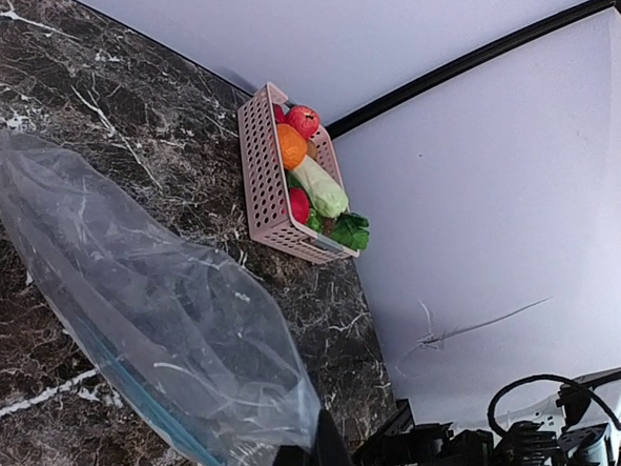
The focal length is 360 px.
How far back from the lens is the spot at pixel (40, 128) in cm? Tell me briefly.
Answer: Roughly 28.2 cm.
Hey, which is nearer the camera, the spot at pixel (120, 57) or the spot at pixel (232, 119)? Tell me briefly.
Answer: Going with the spot at pixel (120, 57).
which is deeper the spot at pixel (431, 312) or the spot at pixel (98, 403)
Tell me briefly.
Answer: Looks like the spot at pixel (431, 312).
The spot at pixel (337, 249) or the spot at pixel (476, 405), which one's closer? Tell me briefly.
Answer: The spot at pixel (337, 249) is the nearer one.
Estimate the real-world distance between the spot at pixel (40, 128) and the spot at pixel (232, 119). Give it in cm. Tell me briefly.
Answer: It comes to 36.8 cm.
